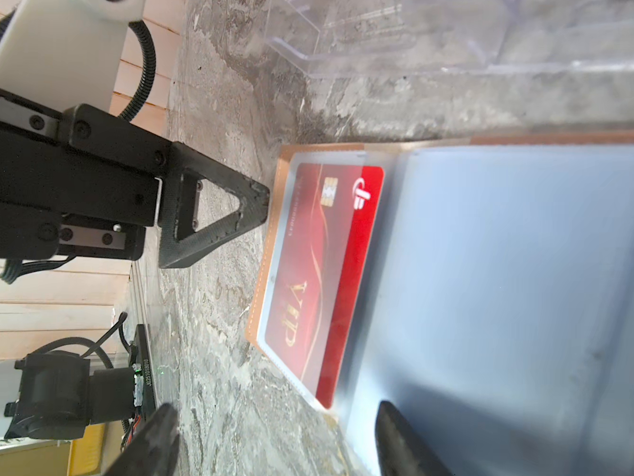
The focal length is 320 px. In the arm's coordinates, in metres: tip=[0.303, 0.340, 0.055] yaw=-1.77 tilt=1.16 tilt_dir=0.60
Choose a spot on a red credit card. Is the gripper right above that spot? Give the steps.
Red credit card: pixel (335, 191)
Spot straight below the gripper: (366, 405)
Offset right in the picture ≈ -0.005 m
Offset up in the picture ≈ 0.076 m
Picture right, in the arm's axes = (cos(yaw), sin(yaw)) = (cos(-1.77), sin(-1.77)) = (-0.198, -0.980)
Picture up, in the arm's axes = (-sin(yaw), cos(yaw)) = (0.980, -0.198)
Move = offset right · picture right + offset up · picture up = -0.005 · (-0.198, -0.980) + 0.076 · (0.980, -0.198) = (0.075, -0.010) m
New position = tip + move = (0.303, 0.340) + (0.075, -0.010) = (0.378, 0.330) m
Length of the move = √(0.075² + (-0.010)²) = 0.076 m
Lined up (within 0.02 m)? 0.076 ≥ 0.02, so no
